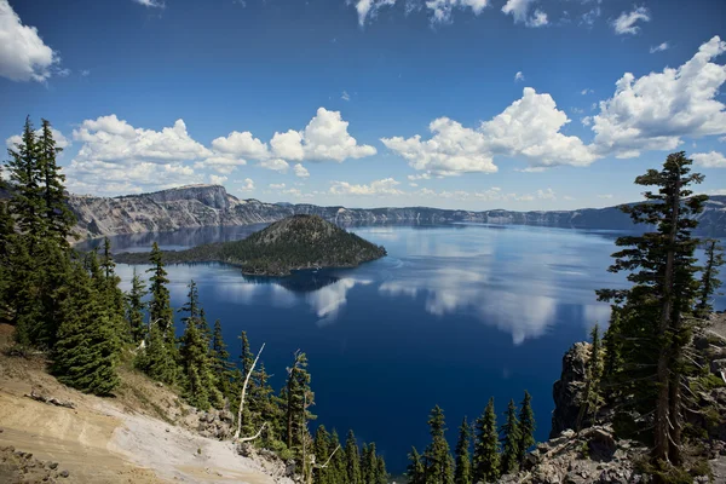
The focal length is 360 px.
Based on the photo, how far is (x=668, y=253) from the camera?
52.4 feet

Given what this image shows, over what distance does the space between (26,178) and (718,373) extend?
202 ft

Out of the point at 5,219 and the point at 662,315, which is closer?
the point at 662,315

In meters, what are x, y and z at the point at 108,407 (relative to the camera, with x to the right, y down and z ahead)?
(-15.15, 9.83, 21.55)

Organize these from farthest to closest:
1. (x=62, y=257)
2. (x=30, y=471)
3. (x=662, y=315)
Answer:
(x=62, y=257), (x=662, y=315), (x=30, y=471)

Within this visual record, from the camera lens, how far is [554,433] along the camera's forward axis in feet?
205

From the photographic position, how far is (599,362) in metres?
48.6

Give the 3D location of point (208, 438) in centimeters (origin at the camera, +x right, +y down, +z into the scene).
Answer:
(-1038, 1323, 2436)

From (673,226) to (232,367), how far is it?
225 feet

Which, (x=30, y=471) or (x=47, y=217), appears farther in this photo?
(x=47, y=217)

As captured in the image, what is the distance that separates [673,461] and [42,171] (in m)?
48.2

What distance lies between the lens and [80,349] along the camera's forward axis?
22.5 meters

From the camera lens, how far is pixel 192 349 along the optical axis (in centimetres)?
3862

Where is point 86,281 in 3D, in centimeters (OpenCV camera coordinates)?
(-2063, 293, 2702)

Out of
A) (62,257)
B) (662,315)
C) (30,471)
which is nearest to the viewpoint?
(30,471)

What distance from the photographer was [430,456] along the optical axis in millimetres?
46094

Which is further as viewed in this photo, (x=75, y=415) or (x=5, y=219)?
(x=5, y=219)

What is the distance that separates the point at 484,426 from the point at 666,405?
35.6 m

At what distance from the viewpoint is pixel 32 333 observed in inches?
969

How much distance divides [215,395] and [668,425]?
4035 centimetres

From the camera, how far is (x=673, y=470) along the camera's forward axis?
50.4ft

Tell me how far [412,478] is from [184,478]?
5317 cm

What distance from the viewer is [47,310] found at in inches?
987
